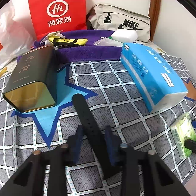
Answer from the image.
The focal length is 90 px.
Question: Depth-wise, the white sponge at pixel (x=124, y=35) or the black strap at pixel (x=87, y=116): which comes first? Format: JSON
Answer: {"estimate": "black strap"}

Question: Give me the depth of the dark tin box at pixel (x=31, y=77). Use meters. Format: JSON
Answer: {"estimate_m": 0.093}

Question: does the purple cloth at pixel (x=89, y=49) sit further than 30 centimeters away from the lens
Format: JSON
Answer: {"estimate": false}

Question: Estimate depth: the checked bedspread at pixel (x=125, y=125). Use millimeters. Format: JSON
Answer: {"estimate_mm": 126}

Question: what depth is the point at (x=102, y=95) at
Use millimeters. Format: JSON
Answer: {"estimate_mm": 156}

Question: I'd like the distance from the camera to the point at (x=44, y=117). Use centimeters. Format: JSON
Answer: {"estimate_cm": 12.7}

